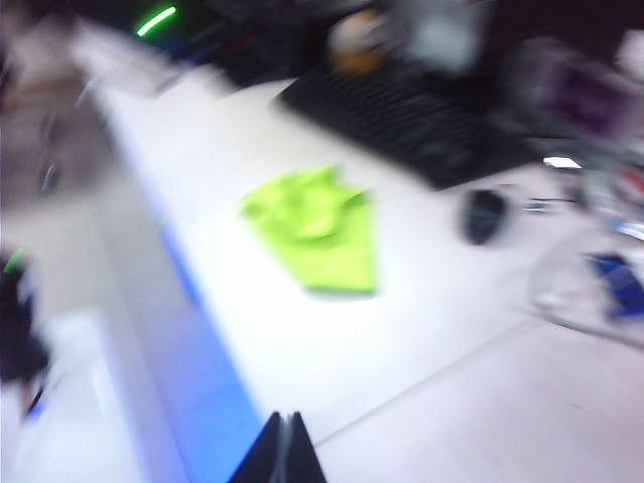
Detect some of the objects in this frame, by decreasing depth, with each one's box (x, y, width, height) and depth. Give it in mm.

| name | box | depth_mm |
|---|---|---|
| black keyboard | [281, 65, 254, 123] | 721 |
| black computer mouse | [462, 190, 46, 56] | 618 |
| lime green cloth | [243, 165, 132, 127] | 616 |

